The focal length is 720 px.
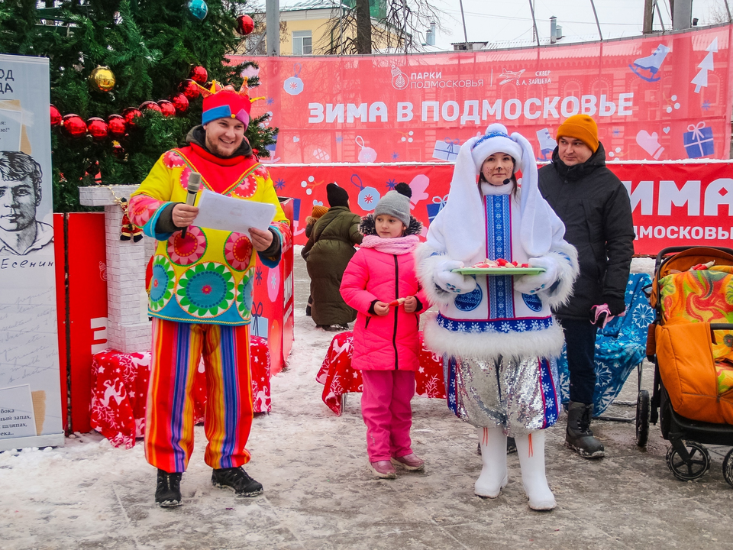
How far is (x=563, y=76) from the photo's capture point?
1216cm

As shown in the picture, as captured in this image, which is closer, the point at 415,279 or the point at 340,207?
the point at 415,279

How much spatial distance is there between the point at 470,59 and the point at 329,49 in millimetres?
7661

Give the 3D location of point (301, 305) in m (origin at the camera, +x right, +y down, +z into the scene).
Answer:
(-0.88, 0.42, 9.70)

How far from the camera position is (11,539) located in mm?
3170

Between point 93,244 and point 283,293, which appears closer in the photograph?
point 93,244

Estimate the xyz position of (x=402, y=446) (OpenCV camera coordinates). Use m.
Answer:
(0.21, 1.00, 4.23)

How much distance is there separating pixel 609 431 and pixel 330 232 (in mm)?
4214

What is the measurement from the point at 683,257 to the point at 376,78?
9128 millimetres

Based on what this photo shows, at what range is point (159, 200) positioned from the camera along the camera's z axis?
3516 millimetres

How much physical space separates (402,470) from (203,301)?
1553 mm

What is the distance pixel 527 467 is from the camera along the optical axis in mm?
3623

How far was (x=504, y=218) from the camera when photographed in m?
3.65

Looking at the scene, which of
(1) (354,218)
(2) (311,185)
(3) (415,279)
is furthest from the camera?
(2) (311,185)

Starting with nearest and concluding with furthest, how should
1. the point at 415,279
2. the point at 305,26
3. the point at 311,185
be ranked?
1. the point at 415,279
2. the point at 311,185
3. the point at 305,26

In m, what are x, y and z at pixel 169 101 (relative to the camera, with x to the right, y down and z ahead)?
(-1.37, -1.21, 5.02)

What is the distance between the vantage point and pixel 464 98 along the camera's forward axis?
12.5 metres

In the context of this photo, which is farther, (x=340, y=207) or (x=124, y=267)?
(x=340, y=207)

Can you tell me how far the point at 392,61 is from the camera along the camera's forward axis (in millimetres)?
12758

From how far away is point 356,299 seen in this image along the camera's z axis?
159 inches

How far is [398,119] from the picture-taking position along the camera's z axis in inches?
503

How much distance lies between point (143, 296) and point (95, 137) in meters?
1.05

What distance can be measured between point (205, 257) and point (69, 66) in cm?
228
